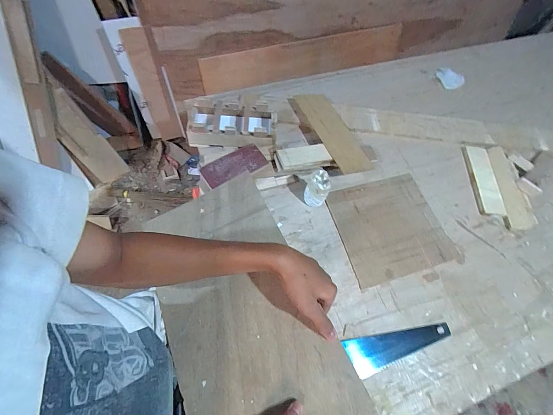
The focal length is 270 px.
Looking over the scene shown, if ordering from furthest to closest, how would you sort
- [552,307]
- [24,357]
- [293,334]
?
[552,307]
[293,334]
[24,357]

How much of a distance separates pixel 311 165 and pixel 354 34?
1.10m

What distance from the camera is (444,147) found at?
3.119ft

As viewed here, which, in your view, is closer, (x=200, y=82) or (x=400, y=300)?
(x=400, y=300)

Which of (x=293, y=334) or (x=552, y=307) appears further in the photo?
(x=552, y=307)

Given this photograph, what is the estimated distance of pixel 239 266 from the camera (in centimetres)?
36.8

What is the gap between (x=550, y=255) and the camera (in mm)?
787

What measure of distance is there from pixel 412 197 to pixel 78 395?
2.898ft

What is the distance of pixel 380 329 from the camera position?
0.68 metres

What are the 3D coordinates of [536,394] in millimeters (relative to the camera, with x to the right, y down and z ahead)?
(1076, 776, 1121)

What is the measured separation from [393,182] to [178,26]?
1.07 metres

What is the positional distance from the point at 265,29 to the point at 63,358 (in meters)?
1.45

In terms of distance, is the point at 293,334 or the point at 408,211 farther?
the point at 408,211

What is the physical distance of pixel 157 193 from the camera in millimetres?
1556

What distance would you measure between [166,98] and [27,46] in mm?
524

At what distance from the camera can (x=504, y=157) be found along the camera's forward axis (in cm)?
93.5

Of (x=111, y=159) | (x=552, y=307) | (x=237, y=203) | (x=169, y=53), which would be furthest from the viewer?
(x=111, y=159)

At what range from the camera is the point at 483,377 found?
2.102 feet

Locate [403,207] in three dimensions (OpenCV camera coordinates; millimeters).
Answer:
(391, 1, 830)

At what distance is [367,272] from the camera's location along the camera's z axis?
2.419ft

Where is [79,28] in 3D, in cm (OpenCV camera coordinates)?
(-81.5, -73.9, 111.7)

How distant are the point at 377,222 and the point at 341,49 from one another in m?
1.17

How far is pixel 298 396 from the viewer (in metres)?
0.35
